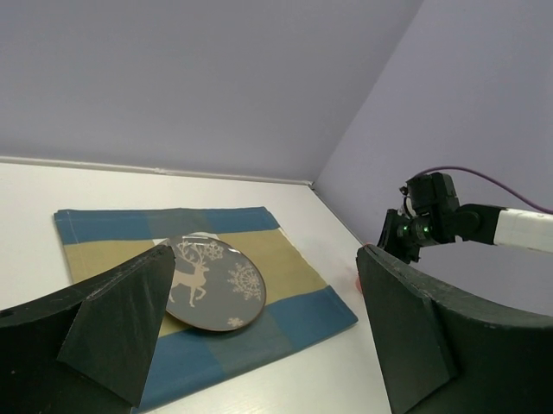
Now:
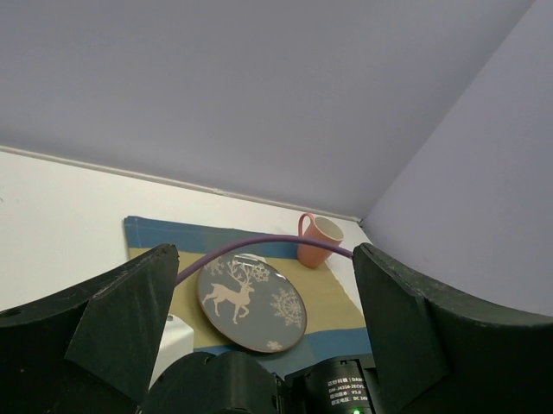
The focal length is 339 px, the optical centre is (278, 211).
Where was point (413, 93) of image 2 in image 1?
[349, 48]
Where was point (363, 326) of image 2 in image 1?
[323, 287]
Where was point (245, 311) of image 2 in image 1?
[202, 292]
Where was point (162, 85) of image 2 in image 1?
[74, 59]
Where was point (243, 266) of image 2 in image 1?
[194, 246]
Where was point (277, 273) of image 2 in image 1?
[231, 248]
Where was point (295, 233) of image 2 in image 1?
[246, 204]
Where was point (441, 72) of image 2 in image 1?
[374, 24]
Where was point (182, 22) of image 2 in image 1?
out of view
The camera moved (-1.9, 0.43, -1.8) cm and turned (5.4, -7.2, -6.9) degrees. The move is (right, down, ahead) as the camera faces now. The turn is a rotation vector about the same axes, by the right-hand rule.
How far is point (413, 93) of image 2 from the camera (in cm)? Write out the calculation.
Same point in image 1: (349, 48)
Lens distortion: small
Without the rotation = (349, 48) rotated by (-5.4, 7.2, 6.9) degrees = (409, 92)
Disparity in x = 409 − 413 = -4 px, too small to triangulate
Depth by eye ≈ 89.4 cm
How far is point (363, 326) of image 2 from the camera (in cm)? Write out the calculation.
Same point in image 1: (323, 287)
Lens distortion: small
Without the rotation = (323, 287) rotated by (-5.4, 7.2, 6.9) degrees = (357, 331)
Disparity in x = 357 − 363 = -6 px, too small to triangulate
Depth by eye ≈ 70.0 cm
